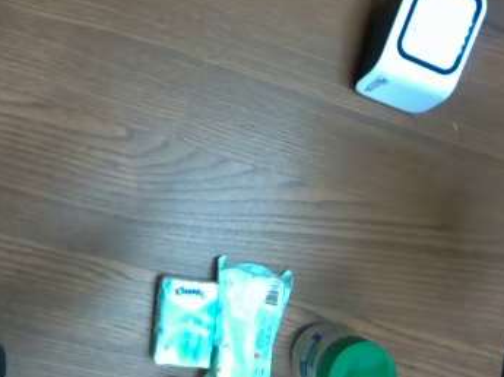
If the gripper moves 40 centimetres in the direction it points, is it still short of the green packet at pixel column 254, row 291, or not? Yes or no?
no
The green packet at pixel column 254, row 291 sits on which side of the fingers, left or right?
right
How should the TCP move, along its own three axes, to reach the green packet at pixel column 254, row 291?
right by 2.1 centimetres, down by 21.3 centimetres and forward by 28.4 centimetres
